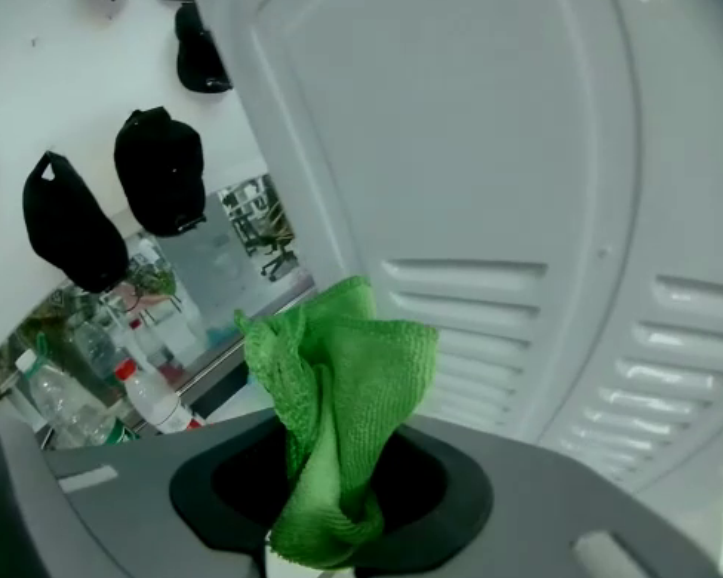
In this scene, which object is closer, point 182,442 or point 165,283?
point 182,442

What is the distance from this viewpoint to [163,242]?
391 mm

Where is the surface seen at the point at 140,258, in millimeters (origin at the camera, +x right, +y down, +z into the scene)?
(-468, -72, 341)

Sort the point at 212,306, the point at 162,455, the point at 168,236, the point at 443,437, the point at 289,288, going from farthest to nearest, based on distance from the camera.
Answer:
the point at 289,288 > the point at 212,306 > the point at 168,236 > the point at 443,437 > the point at 162,455

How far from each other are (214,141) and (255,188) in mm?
160

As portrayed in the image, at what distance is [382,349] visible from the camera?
6.8 cm

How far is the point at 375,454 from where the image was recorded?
64 millimetres

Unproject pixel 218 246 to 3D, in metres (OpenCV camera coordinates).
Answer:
(-0.368, -0.114, 0.506)

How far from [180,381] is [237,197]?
0.483 metres

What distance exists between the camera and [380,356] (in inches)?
2.65

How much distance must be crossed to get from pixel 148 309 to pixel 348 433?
62.8 cm

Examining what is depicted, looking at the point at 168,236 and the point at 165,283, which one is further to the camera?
the point at 165,283

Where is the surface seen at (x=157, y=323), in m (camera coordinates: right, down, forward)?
(-0.524, 0.087, 0.435)

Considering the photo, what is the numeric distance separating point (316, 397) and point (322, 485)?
3.0 cm

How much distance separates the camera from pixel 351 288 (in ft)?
0.320

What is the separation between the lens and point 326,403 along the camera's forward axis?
7.1 centimetres

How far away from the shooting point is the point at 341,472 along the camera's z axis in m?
0.064

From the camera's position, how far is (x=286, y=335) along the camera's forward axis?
0.238 feet

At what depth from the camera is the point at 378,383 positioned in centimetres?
6.4

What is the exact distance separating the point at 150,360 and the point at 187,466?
2.165 feet

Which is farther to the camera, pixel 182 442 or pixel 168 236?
pixel 168 236

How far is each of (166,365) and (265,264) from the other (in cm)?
40.6

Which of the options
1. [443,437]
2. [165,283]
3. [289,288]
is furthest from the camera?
[289,288]
